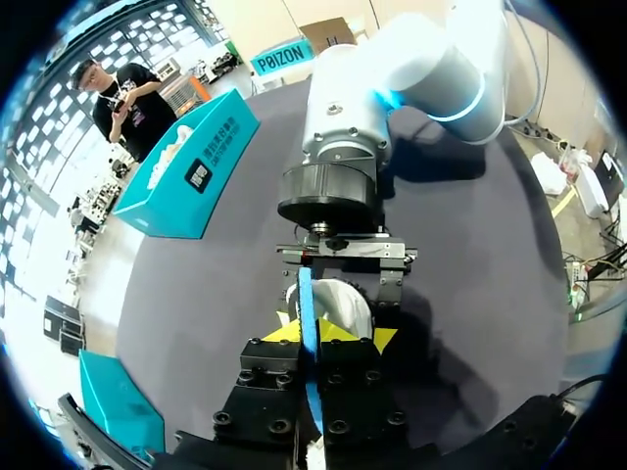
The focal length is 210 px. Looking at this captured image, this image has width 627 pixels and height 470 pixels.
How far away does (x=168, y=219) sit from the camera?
1.021 feet

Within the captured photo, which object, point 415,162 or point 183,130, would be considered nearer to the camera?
point 415,162

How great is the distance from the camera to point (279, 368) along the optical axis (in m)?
0.072

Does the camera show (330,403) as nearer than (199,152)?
Yes

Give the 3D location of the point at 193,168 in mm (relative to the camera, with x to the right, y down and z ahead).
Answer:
(-227, -137, 335)

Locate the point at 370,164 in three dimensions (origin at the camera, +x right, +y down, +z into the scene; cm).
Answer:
(4.9, -6.2, 15.9)

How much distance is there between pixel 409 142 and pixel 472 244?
8.13 inches

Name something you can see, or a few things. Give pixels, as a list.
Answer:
- blue insole [305,313]

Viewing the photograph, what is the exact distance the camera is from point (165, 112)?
878 mm

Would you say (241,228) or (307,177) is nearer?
(307,177)

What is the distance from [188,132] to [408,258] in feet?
2.082

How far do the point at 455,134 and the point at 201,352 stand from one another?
1.558 ft

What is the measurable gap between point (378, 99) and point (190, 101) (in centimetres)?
305.9

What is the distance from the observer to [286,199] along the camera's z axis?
129 millimetres

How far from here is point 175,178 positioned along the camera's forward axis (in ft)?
0.990

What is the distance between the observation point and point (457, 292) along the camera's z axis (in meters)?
0.188

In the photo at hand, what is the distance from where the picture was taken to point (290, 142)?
16.25 inches

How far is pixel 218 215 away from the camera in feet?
1.247
